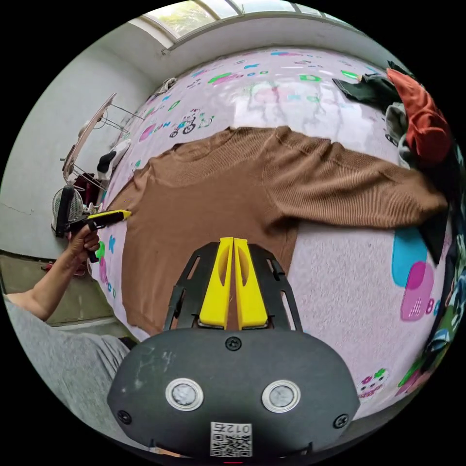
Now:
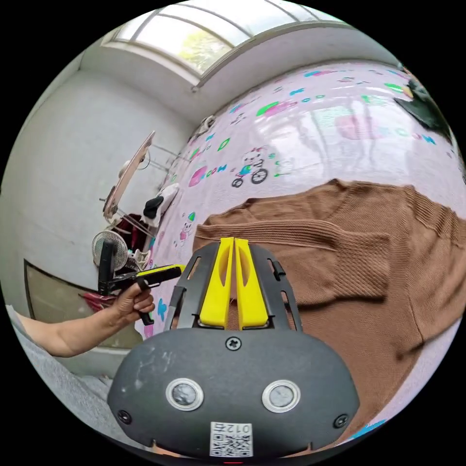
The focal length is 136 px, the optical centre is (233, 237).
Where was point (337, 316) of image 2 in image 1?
[213, 203]
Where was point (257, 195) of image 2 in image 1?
[182, 141]
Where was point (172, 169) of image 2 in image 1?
[126, 127]
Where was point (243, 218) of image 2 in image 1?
[171, 156]
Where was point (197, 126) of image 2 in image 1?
[158, 86]
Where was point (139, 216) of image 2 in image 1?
[92, 175]
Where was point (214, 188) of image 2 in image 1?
[157, 139]
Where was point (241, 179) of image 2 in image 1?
[177, 131]
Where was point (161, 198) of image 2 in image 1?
[114, 152]
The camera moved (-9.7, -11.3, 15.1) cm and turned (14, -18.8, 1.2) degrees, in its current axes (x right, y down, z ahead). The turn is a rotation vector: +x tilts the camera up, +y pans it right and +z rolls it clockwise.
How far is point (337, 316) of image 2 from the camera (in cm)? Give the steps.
Match in image 1: (213, 203)
Lens distortion: too large to triangulate
Depth by eye ≈ 13.9 cm
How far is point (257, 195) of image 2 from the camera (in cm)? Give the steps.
Match in image 1: (182, 141)
Lens distortion: too large to triangulate
Depth by eye ≈ 33.9 cm
